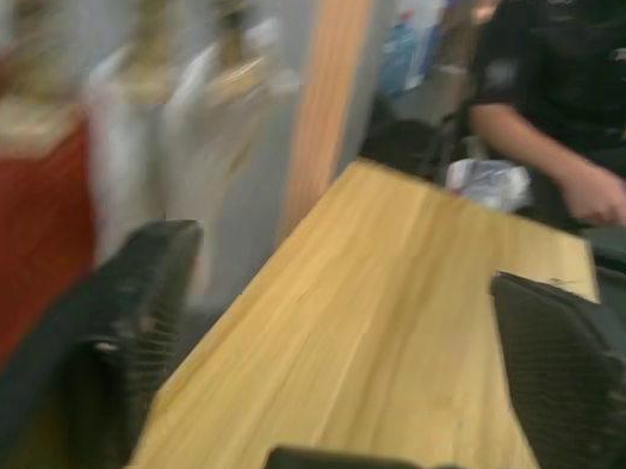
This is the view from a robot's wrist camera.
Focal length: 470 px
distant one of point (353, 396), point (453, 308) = Point (453, 308).
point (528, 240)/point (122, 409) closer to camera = Point (122, 409).
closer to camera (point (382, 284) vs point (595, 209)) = Point (382, 284).
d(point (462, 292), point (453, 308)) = 22 mm.
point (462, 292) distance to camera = 398 mm.
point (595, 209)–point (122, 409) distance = 846 mm.
